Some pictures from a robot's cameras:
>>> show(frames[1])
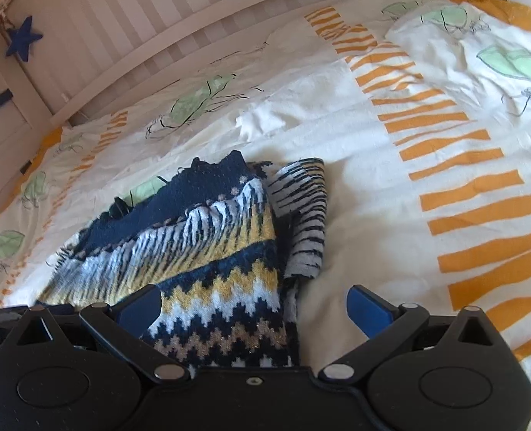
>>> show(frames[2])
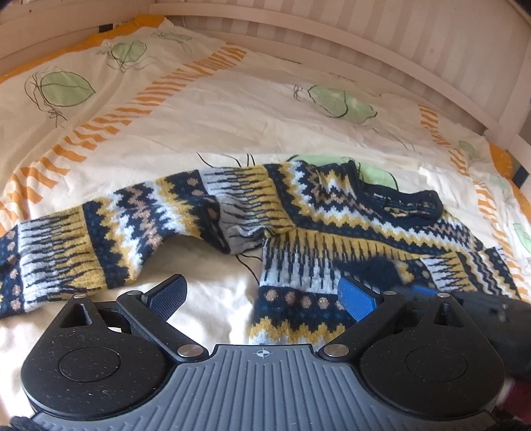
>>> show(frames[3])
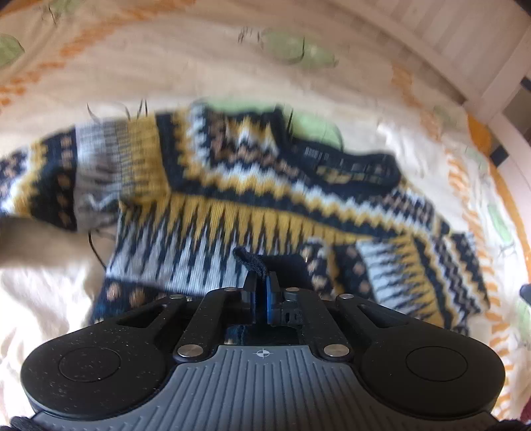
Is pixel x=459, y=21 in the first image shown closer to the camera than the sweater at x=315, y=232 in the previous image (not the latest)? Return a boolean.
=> False
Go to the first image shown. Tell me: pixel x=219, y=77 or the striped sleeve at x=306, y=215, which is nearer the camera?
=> striped sleeve at x=306, y=215
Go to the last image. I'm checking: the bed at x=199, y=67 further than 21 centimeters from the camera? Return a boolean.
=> True
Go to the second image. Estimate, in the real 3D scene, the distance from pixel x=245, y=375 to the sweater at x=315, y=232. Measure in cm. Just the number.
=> 22.5
